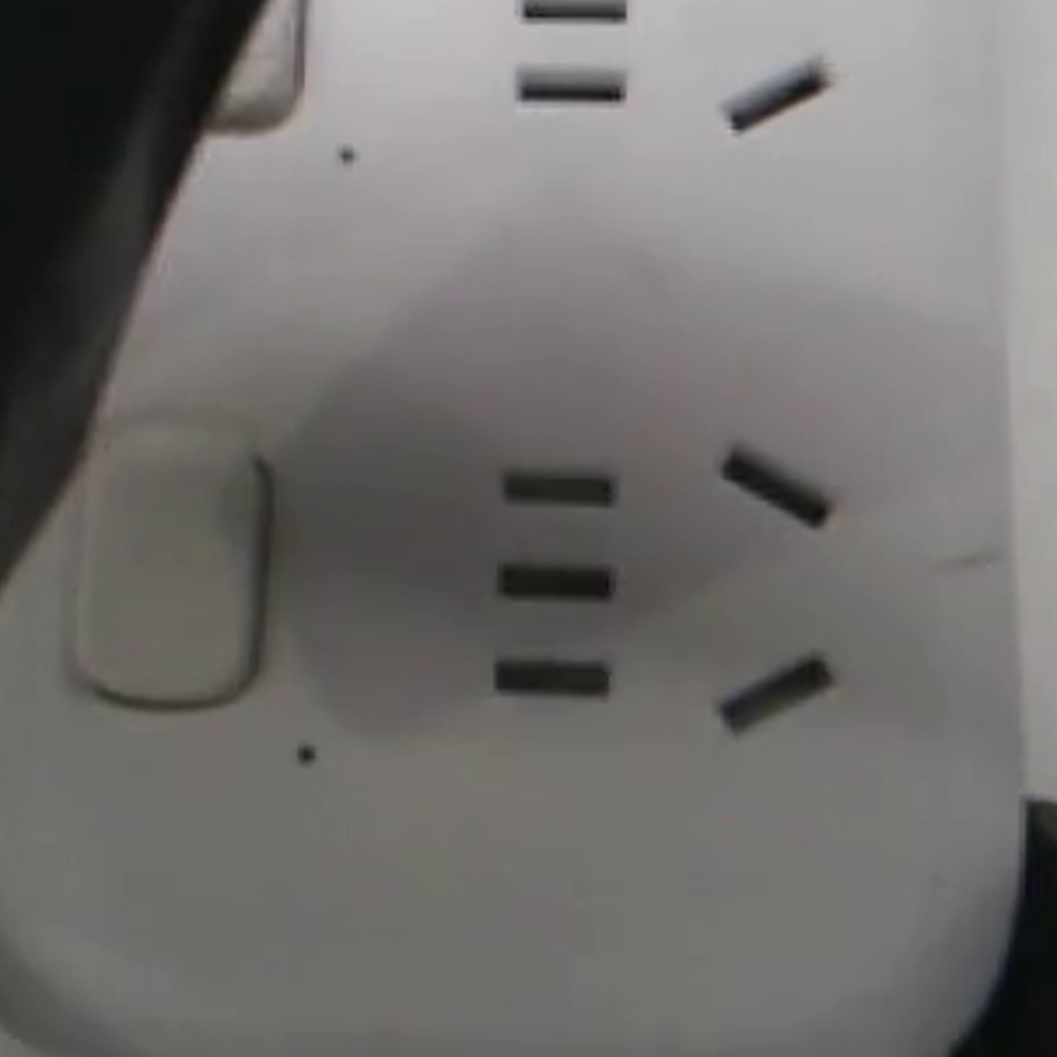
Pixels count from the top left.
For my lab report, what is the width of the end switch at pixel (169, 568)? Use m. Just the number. 0.012
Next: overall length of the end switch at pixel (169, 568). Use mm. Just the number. 17
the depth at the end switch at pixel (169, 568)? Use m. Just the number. 0.105
